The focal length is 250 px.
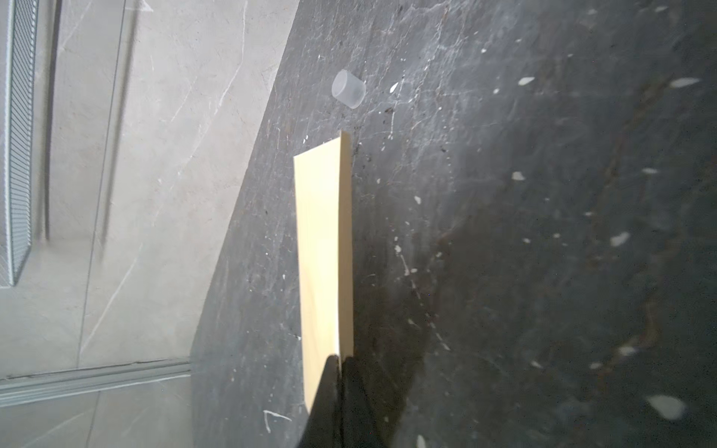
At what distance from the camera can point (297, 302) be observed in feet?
0.94

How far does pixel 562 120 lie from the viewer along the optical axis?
122 mm

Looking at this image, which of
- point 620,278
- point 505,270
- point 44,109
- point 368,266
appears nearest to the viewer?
point 620,278

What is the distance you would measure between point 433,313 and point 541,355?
5.5cm

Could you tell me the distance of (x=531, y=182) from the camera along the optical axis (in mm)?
128

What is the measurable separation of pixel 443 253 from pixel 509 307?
0.144 feet

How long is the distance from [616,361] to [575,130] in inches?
3.66

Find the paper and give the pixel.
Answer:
[322, 252]

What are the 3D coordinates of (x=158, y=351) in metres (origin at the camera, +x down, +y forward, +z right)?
(0.322, 0.677, -0.495)

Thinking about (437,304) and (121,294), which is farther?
(121,294)

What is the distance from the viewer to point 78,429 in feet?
1.76

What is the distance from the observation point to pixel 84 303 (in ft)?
1.76

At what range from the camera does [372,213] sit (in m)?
0.21

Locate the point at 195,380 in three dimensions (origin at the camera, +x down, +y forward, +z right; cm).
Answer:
(34.7, 59.4, -34.7)

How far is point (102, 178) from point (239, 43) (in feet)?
1.10

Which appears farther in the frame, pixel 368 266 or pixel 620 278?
pixel 368 266

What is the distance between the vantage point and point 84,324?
1.824ft

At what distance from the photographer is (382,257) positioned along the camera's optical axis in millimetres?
198
